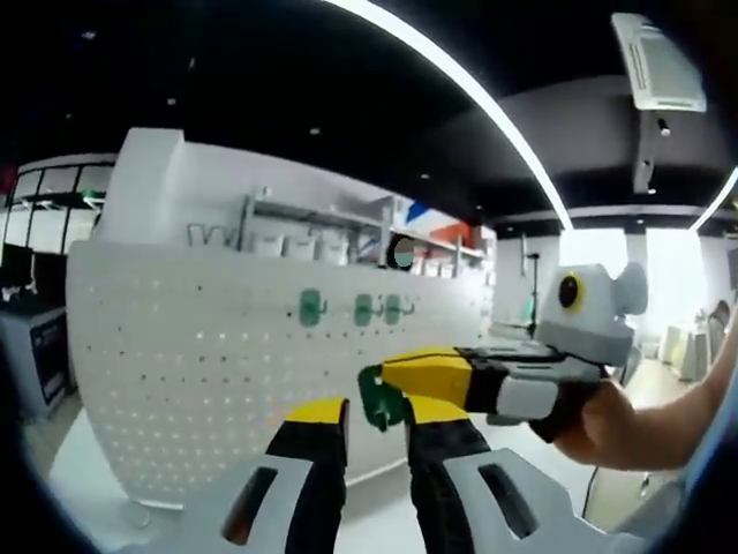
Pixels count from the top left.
* **which farther the green hook at column 378, row 398 vs the white pegboard at column 209, row 369:** The white pegboard.
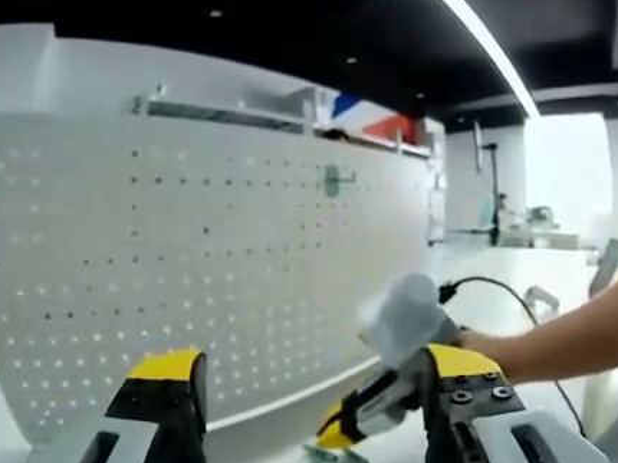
* **which farther the board at column 335, row 181 vs the point at column 532, row 40:** The point at column 532, row 40.
